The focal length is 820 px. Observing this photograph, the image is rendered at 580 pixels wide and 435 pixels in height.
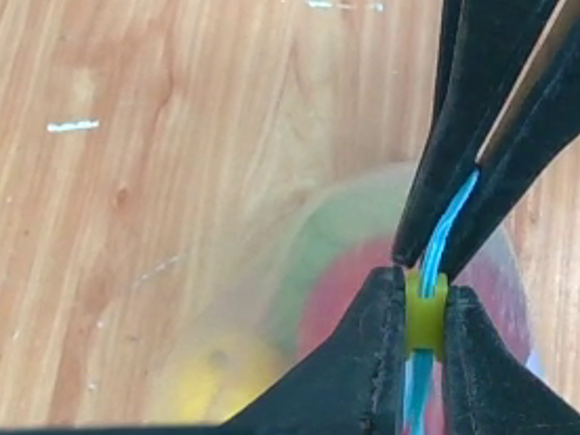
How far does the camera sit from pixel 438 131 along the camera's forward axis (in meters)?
0.134

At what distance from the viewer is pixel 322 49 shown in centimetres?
43.5

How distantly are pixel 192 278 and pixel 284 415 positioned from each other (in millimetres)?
333

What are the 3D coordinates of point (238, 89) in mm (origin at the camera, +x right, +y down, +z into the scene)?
(-26, -67, 436)

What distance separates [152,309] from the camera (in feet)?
1.363

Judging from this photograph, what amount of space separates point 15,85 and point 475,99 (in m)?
0.374

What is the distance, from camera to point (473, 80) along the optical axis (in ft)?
0.408

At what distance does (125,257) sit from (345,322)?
31.6 cm

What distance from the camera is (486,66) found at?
122 millimetres

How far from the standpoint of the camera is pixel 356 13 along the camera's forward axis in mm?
437

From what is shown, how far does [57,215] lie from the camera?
43.4 centimetres

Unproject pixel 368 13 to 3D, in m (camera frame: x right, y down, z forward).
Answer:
(0.042, -0.109, 0.436)

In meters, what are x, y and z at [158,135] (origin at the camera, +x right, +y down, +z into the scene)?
(-0.066, -0.042, 0.437)

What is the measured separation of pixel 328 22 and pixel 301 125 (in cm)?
5.9

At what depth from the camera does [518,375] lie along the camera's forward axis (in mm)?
95

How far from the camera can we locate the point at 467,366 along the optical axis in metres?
0.098

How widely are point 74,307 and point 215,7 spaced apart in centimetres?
17.1
